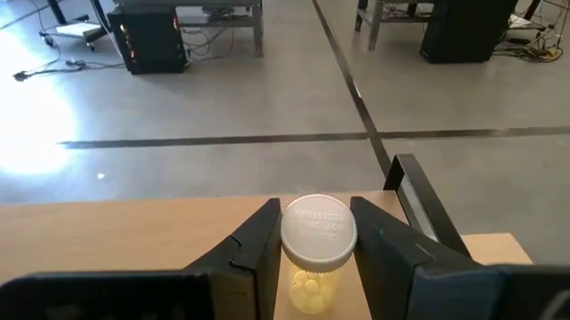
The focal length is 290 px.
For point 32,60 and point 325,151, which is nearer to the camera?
point 325,151

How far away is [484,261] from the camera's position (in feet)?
1.048

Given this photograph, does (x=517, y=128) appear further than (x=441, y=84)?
No

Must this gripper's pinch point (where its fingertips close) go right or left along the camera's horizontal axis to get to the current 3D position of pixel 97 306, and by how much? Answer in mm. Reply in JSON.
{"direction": "left", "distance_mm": 34}

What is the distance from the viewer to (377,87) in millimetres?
2424

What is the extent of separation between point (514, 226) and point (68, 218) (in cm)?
176.7

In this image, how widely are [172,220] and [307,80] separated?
243.1cm

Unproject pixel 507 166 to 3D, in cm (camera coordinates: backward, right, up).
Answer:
(-173.2, 131.0, -4.3)

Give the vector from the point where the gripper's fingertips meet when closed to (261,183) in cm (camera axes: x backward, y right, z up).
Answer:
(-146.0, -17.0, -11.1)

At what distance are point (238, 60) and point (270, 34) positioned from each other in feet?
2.529

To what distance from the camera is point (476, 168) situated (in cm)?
171.2

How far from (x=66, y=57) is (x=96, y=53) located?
248 mm

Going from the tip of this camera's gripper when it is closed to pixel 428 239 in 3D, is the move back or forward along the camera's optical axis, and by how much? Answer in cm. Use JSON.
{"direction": "back", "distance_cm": 3.7}

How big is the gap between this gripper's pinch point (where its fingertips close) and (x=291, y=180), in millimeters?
1491

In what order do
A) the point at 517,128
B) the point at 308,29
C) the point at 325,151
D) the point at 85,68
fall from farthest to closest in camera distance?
the point at 308,29 → the point at 85,68 → the point at 517,128 → the point at 325,151

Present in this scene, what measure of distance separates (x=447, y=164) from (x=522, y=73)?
1806mm

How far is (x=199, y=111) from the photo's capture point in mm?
2075

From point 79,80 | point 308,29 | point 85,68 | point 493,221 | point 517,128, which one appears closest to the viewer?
point 493,221

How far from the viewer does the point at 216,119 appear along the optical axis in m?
2.014

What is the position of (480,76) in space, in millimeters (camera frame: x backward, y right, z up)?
(-2648, 1754, 776)

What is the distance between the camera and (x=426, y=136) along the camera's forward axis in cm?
193.6

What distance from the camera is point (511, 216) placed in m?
1.447

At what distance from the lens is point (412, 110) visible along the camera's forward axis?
7.093 ft

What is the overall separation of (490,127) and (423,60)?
3.692 feet

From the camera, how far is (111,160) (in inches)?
66.15

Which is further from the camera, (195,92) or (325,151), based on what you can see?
(195,92)

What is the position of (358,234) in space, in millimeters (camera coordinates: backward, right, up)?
(-92, 21, -24)
